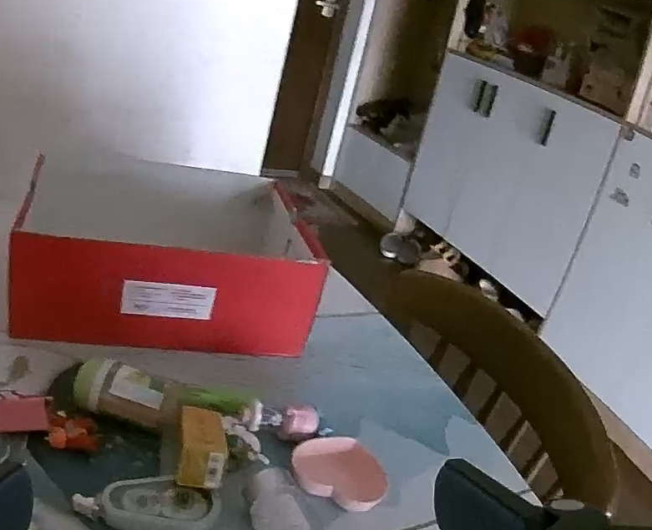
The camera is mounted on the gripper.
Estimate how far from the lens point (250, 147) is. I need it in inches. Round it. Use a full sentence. From the lens, point (250, 147) is about 61 inches away.
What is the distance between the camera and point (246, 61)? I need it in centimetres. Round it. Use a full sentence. In camera coordinates, point (246, 61) has a depth of 144 centimetres.
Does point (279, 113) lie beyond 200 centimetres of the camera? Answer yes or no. yes
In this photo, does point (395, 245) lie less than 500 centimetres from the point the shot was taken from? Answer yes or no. yes
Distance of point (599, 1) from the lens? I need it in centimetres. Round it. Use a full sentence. Point (599, 1) lies at roughly 222 centimetres from the camera.
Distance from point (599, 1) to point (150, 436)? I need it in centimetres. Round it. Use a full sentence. Measured in 3D, the distance from point (150, 436) to point (599, 1) is 250 centimetres.
